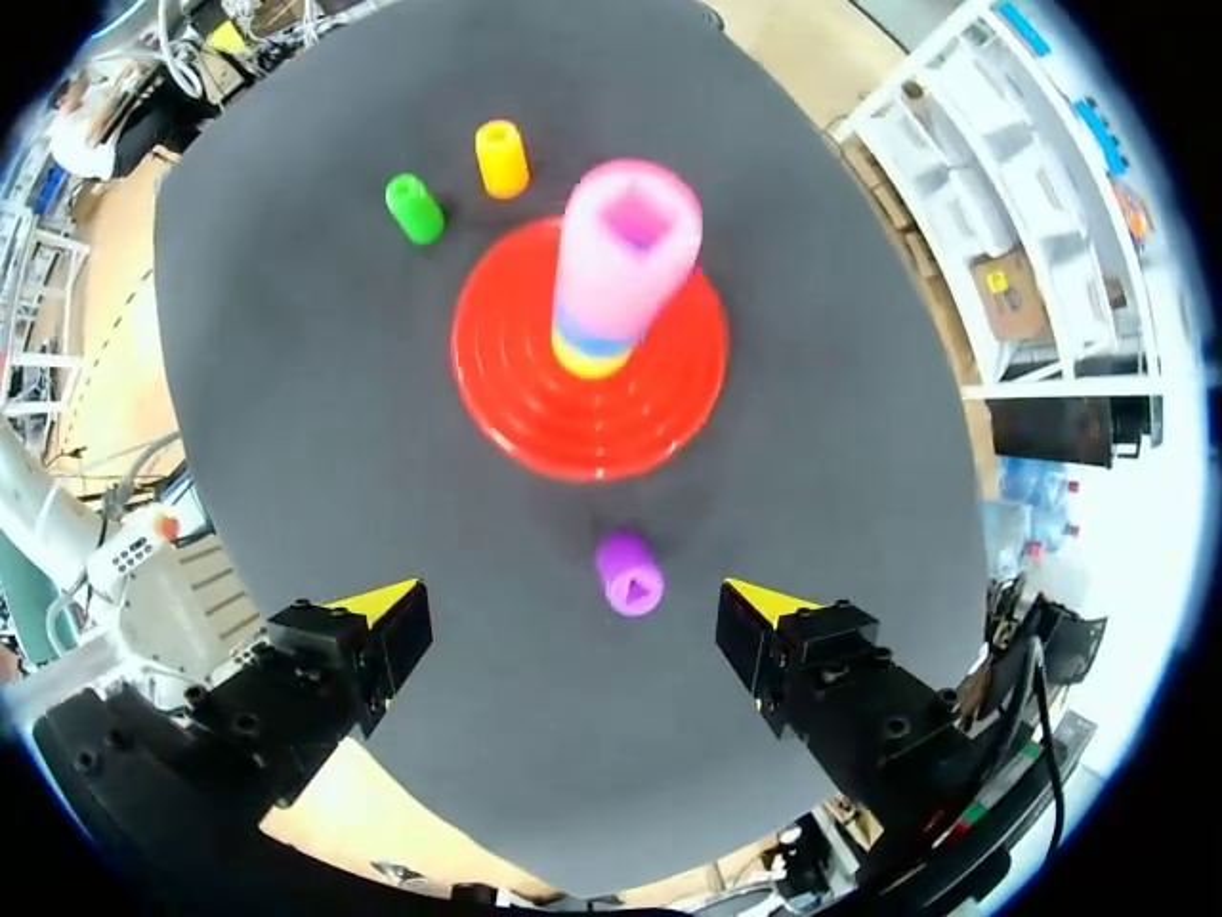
Query: Would moving the green cylinder near (413, 209) rightward in the camera view bring it horizontally closer to the purple cylinder near (631, 574)?
Result: Yes.
Query: If a scanner read the photo column by column starting from the left, which would it reach first: the purple cylinder near (631, 574) or the green cylinder near (413, 209)?
Result: The green cylinder.
